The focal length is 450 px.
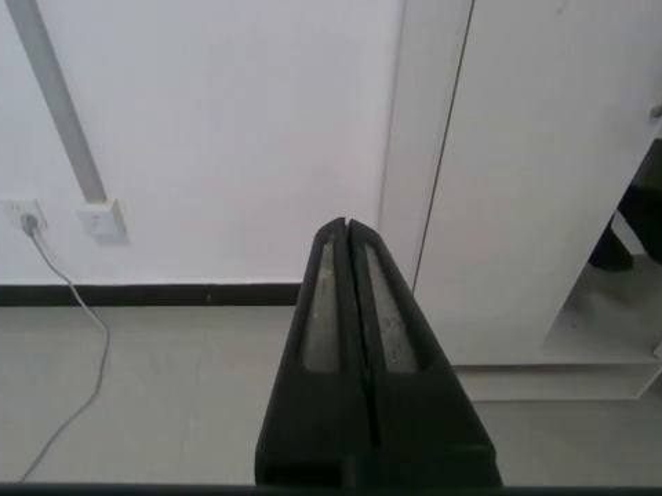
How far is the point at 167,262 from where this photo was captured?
3.401 feet

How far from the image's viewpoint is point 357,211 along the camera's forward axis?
98.5 centimetres

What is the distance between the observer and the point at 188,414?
2.993 feet

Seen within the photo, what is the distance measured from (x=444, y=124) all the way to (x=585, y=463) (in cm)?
77.6

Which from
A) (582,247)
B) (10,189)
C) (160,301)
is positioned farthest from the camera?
(160,301)

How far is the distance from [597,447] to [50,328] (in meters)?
1.243

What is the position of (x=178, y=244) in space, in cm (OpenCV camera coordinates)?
(-34.8, -0.7, 100.7)

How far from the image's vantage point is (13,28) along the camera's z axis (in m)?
0.711

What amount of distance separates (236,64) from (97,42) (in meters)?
0.233

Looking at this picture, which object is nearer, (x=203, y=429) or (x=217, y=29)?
(x=217, y=29)

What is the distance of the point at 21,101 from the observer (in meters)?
0.783

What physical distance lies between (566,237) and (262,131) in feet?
1.810

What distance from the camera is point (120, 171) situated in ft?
2.898

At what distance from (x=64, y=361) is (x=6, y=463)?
0.225 meters

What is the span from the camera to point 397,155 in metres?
0.778

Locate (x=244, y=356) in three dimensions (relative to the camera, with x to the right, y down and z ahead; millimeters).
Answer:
(-200, 250, 1024)

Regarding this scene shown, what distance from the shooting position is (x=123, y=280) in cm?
106.3

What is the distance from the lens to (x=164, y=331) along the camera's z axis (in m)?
1.055

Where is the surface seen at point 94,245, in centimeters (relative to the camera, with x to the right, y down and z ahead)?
(-53.6, -0.4, 99.1)

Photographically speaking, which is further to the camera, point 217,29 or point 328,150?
point 328,150

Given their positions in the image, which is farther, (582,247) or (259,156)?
(259,156)

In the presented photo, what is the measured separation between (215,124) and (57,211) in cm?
40.4

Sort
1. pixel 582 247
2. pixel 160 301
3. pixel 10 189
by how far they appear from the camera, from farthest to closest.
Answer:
pixel 160 301
pixel 10 189
pixel 582 247
